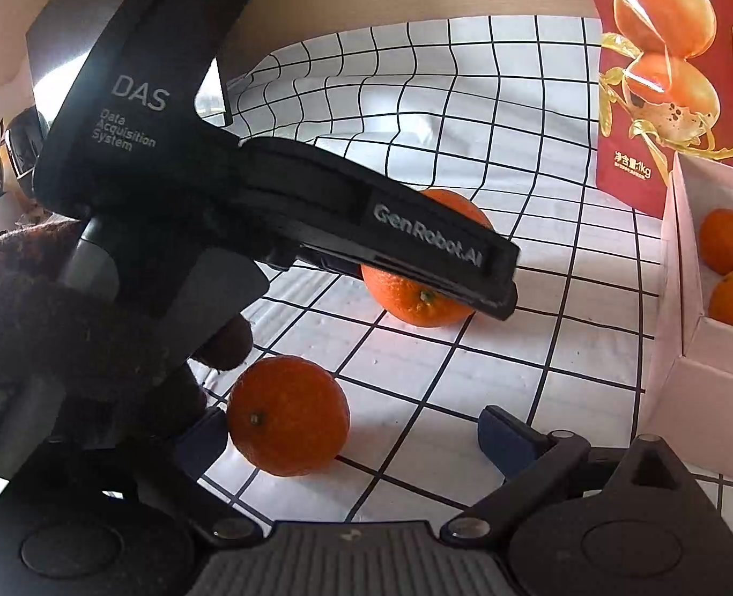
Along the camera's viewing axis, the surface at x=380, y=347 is 8 inches out.
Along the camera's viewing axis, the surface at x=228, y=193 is 4 inches out.
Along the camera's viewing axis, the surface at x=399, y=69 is 16 inches out.
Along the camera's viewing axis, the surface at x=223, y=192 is 4 inches out.
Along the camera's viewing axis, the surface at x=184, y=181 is 4 inches out.
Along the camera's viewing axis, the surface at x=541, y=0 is 11 inches out.
